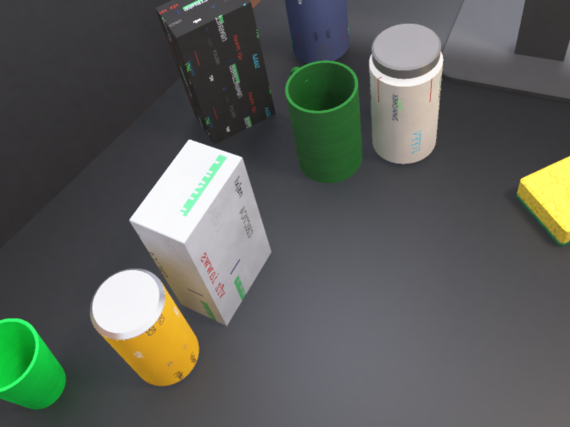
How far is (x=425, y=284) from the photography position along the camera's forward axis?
626mm

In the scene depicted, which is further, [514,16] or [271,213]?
[514,16]

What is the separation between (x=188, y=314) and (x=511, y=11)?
21.68 inches

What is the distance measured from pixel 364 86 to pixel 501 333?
1.139ft

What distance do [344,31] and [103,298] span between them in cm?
46.1

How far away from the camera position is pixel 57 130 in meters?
1.14

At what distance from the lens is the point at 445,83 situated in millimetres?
770

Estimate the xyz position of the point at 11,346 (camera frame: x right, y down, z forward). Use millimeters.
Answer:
(-265, 130, 598)

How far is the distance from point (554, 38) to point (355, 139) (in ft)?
0.87

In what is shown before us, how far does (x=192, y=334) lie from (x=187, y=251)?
0.13m

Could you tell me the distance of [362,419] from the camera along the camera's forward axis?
1.841 ft

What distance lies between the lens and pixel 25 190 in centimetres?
114.3

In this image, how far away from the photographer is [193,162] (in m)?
0.54

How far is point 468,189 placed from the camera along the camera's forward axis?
2.234 ft

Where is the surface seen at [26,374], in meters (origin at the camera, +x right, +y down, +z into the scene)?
(-0.226, 0.141, 0.540)

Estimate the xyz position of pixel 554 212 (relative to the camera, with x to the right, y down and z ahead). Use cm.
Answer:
(25.7, -0.1, 61.6)

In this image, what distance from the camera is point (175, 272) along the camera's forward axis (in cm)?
57.0

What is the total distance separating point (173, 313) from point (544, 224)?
14.67 inches

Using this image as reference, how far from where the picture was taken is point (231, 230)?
22.32 inches
